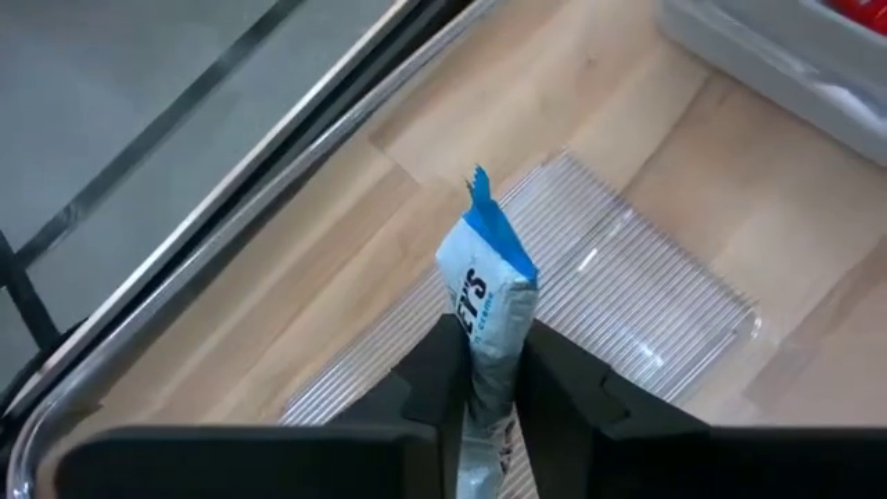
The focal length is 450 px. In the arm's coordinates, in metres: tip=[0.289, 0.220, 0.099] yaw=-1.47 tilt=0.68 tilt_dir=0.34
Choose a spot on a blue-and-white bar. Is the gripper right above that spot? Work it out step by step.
Blue-and-white bar: pixel (484, 290)
Spot straight below the gripper: (489, 331)
Error right in the image ≈ 0.002 m
Error up in the image ≈ 0.004 m
Image right, in the arm's axes = (cos(yaw), sin(yaw)) = (cos(-1.47), sin(-1.47)) = (0.101, -0.995)
Image up, in the arm's axes = (-sin(yaw), cos(yaw)) = (0.995, 0.101)
Move = error right × image right + error up × image up = 0.002 × (0.101, -0.995) + 0.004 × (0.995, 0.101) = (0.004, -0.002) m
New position = tip + move = (0.289, 0.220) + (0.004, -0.002) = (0.293, 0.218) m
Distance to move = √(0.004² + (-0.002)²) = 0.004 m
Lined up (within 0.02 m)? 0.004 < 0.02, so yes
